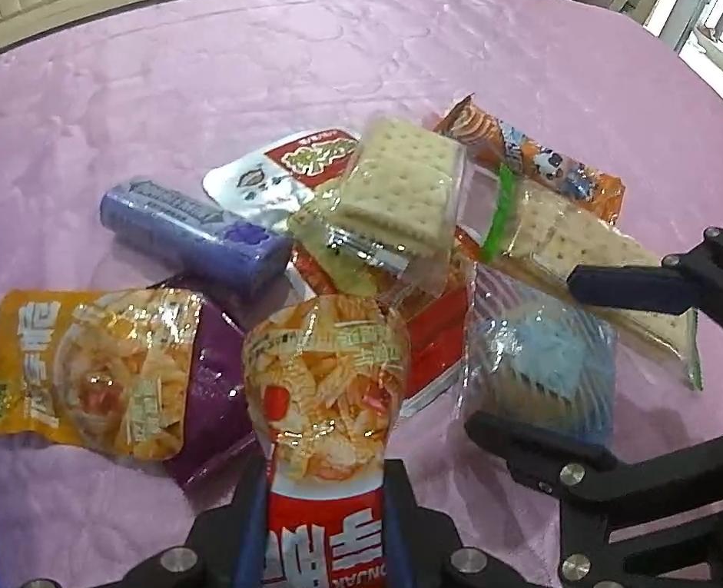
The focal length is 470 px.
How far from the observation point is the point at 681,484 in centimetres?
8.9

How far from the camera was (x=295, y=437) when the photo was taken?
10.2 cm

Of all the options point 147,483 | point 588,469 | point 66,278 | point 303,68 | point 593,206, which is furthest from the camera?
point 303,68

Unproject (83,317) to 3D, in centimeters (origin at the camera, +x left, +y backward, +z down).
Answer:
(10.0, -14.9, 0.6)

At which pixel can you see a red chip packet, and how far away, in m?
(323, 446), 0.101 m

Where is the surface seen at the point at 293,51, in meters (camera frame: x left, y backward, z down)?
(0.042, -0.286, -0.165)

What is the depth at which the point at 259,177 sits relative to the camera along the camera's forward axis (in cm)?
20.8

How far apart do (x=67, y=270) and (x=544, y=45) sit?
0.410m

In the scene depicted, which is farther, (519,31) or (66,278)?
(519,31)

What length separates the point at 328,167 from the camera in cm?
21.3

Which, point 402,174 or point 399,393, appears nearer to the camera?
point 399,393

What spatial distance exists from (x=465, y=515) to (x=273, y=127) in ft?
0.670

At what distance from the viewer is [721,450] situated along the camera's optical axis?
0.286 ft

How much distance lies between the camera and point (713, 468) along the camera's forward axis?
0.085m

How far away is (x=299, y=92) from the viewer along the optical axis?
257 millimetres

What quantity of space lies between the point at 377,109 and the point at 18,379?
8.92 inches

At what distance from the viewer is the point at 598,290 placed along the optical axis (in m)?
0.166

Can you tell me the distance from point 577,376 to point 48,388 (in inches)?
7.49
